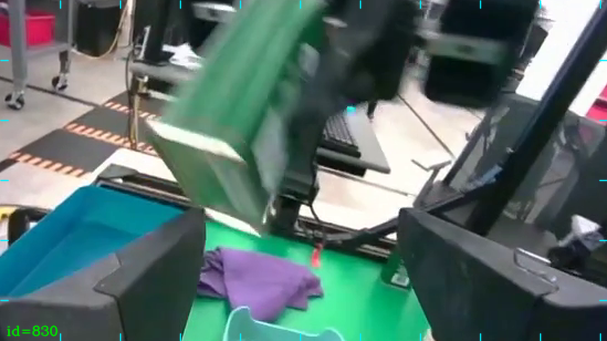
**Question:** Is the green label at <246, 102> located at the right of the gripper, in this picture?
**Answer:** No.

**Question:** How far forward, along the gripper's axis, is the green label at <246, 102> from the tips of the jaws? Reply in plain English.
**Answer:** Looks like 0.8 cm.

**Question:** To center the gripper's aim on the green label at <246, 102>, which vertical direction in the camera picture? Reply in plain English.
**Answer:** Up from the camera's view.

